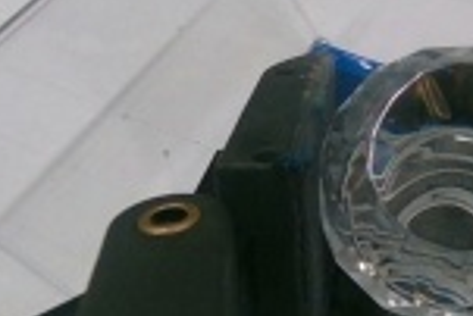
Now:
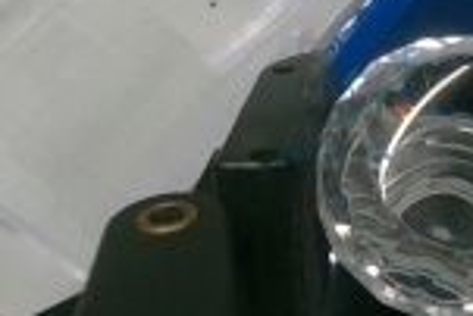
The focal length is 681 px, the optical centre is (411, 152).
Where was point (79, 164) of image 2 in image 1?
[88, 259]
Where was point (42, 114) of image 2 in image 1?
[64, 234]
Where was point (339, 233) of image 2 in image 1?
moved
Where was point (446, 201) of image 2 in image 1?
moved
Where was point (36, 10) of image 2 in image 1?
[59, 176]
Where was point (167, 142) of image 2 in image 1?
hidden
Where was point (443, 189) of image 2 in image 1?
moved
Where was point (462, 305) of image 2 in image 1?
moved
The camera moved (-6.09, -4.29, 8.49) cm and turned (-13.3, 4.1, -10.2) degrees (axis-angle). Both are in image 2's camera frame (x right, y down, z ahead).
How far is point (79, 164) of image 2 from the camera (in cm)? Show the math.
Same point in image 1: (88, 259)
Lens distortion: small
Corrected for the turn = (88, 259) rotated by (13.3, -4.1, 10.2) degrees = (26, 36)
Disparity in y = 36 − 164 = -128 px
Pixels from centre = 36 − 152 = -116 px
Depth = (focal length × move down − pixels from centre × move ahead) ÷ disparity = (681 × (-4.29) − (-116) × 8.49) ÷ (-128) = (-2921.49 − (-984.84)) ÷ (-128) = -1936.65 ÷ (-128) = 15.1 cm
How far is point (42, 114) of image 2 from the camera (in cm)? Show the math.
Same point in image 1: (64, 234)
Lens distortion: small
Corrected for the turn = (64, 234) rotated by (13.3, -4.1, 10.2) degrees = (1, 5)
Disparity in y = 5 − 114 = -109 px
Pixels from centre = 5 − 152 = -147 px
Depth = (focal length × move down − pixels from centre × move ahead) ÷ disparity = (681 × (-4.29) − (-147) × 8.49) ÷ (-109) = (-2921.49 − (-1248.03)) ÷ (-109) = -1673.46 ÷ (-109) = 15.4 cm
